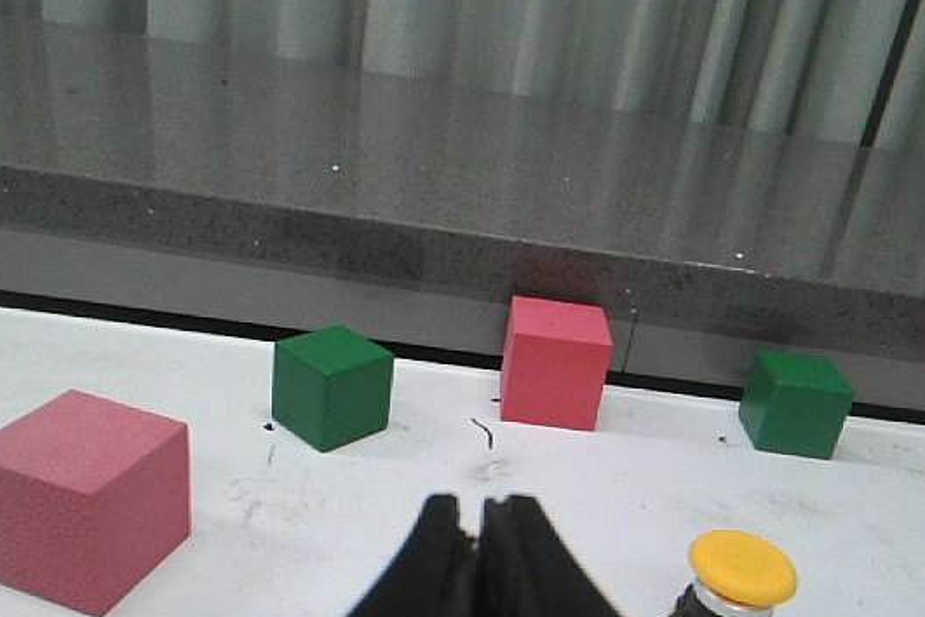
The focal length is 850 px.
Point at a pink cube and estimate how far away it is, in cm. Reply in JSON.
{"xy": [81, 487], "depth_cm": 31.7}
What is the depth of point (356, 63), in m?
1.154
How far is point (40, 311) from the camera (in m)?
0.579
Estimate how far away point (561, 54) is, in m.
1.127
